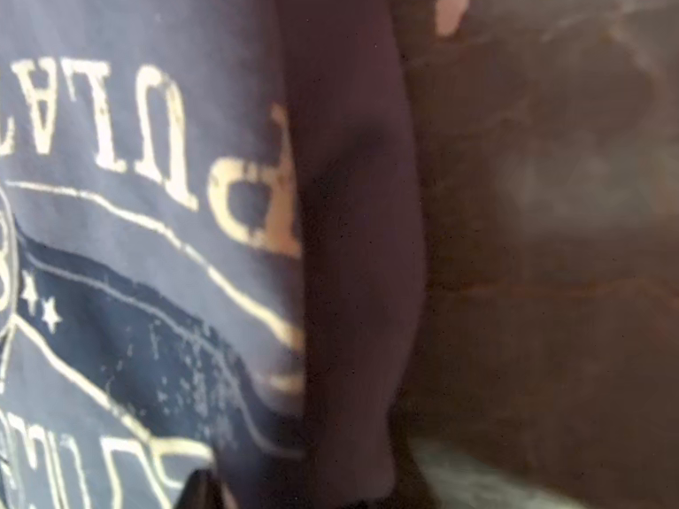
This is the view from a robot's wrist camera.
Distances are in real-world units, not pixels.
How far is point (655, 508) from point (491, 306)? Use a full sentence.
The distance from point (655, 508) to point (491, 306) is 3 cm.
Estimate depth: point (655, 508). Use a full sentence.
In camera coordinates, point (655, 508) has a depth of 10 cm.
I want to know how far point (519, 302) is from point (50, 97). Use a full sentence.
The distance of point (519, 302) from point (50, 97) is about 9 cm.
